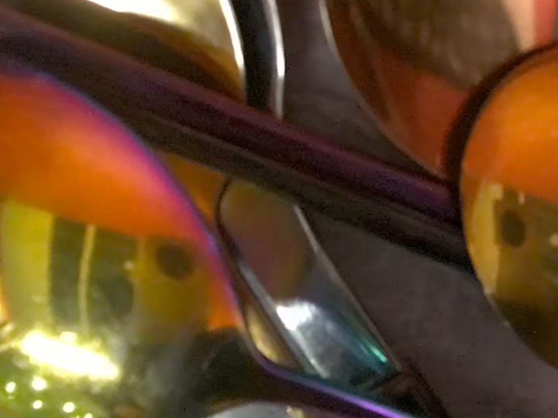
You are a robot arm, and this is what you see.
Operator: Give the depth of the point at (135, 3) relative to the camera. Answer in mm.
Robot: 81 mm.
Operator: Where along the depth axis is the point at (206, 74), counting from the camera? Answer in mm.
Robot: 82 mm.
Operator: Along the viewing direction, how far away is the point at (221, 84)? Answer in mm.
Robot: 82 mm.
